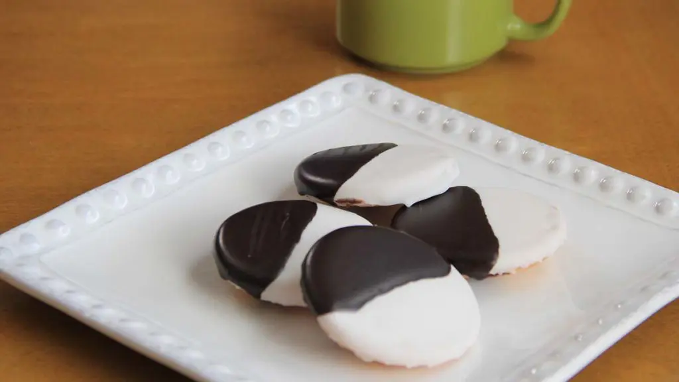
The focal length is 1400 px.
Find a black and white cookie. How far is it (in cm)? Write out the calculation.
Pixel: (389, 297)
Edge pixels: (306, 257), (476, 339)
Apparent span = √((476 − 306)² + (339 − 257)²) = 189 px
True span ≈ 7.3 cm
Distance from the camera = focal length × true span ÷ apparent span = 1400 × 7.3 ÷ 189 = 54.1 cm
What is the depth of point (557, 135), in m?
0.788
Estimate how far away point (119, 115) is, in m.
0.802
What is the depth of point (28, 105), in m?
0.810
